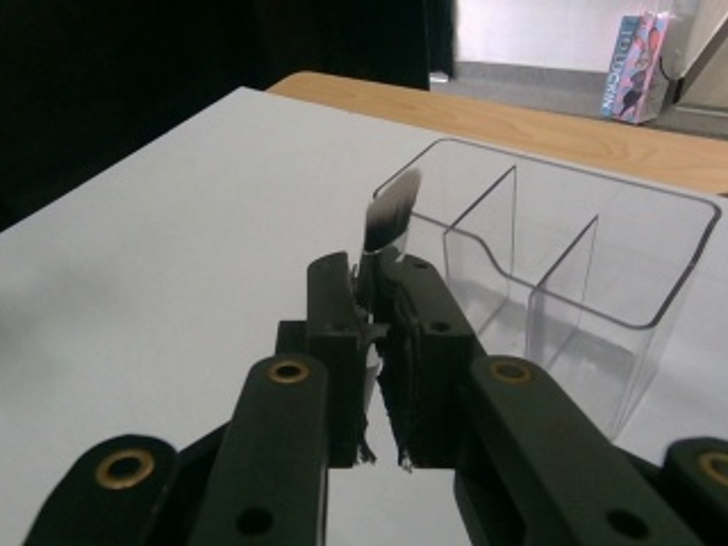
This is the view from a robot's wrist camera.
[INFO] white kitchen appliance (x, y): White kitchen appliance not found.
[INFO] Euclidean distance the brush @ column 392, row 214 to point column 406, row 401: 3.5 cm.
